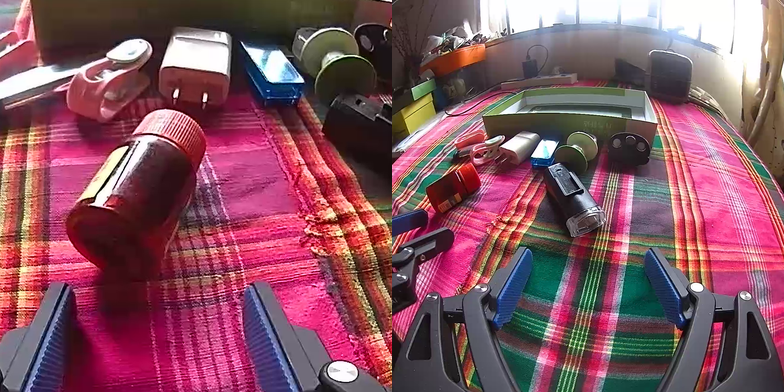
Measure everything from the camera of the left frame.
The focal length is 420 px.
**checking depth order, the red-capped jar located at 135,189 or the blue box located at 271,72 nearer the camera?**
The red-capped jar.

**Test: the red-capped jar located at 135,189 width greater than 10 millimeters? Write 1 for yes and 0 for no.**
1

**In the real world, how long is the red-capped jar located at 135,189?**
62 millimeters.

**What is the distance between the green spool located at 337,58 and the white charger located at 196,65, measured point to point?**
69 millimeters.

